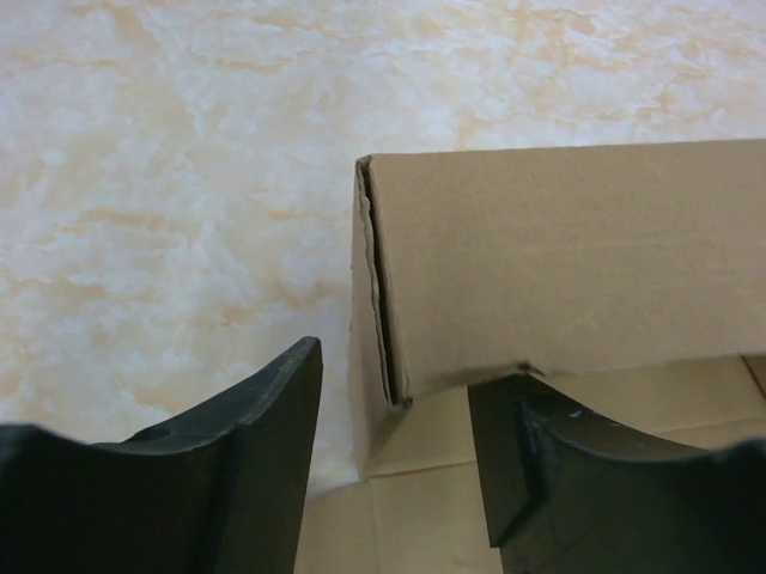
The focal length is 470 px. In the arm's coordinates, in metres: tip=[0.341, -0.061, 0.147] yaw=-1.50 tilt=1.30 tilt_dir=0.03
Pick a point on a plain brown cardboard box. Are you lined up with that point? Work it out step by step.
Plain brown cardboard box: pixel (607, 263)
Spot straight below the gripper: (392, 347)
Error right in the picture ≈ 0.046 m
Error up in the picture ≈ 0.007 m
Picture right, in the arm's axes = (cos(yaw), sin(yaw)) = (cos(-1.50), sin(-1.50)) = (0.071, -0.997)
Picture up, in the arm's axes = (-sin(yaw), cos(yaw)) = (0.997, 0.071)
Move = error right × picture right + error up × picture up = 0.046 × (0.071, -0.997) + 0.007 × (0.997, 0.071) = (0.010, -0.045) m
Goal = tip + move = (0.341, -0.061) + (0.010, -0.045) = (0.351, -0.106) m
Distance to move = √(0.010² + (-0.045)²) = 0.046 m
Lined up (within 0.02 m)? 0.046 ≥ 0.02, so no
